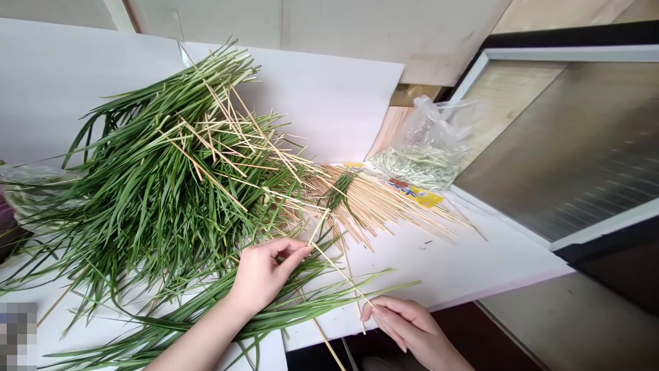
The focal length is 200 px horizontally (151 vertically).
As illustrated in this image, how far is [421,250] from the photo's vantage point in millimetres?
410

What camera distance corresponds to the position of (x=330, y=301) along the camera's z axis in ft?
0.78

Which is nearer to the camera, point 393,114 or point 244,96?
point 244,96

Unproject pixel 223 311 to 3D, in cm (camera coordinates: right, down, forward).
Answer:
(-11.1, 17.6, 17.7)

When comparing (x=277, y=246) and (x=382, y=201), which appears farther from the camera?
(x=382, y=201)

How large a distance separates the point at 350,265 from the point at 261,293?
0.631ft

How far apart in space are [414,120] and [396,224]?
374 millimetres

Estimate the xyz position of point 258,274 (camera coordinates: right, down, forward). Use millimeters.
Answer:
(-79, 130, 197)

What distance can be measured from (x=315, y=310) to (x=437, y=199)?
498mm

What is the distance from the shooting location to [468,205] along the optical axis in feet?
1.96

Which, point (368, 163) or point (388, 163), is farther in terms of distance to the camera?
point (368, 163)

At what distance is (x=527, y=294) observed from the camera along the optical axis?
106.2cm

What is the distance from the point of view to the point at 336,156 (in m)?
0.79

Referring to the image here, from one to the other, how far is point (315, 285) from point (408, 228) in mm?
271

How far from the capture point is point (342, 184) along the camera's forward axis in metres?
0.58

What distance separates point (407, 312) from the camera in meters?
0.23

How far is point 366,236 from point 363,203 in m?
0.13

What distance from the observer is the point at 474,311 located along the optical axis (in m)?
1.53

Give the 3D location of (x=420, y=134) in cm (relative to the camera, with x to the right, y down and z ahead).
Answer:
(23.7, -17.7, 58.5)

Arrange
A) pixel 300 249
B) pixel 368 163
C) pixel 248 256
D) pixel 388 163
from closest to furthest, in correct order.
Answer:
pixel 248 256 → pixel 300 249 → pixel 388 163 → pixel 368 163

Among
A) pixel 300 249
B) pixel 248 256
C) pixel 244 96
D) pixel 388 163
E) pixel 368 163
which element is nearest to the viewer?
pixel 248 256

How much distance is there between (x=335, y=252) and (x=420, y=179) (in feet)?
1.37

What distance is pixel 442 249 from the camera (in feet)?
1.40
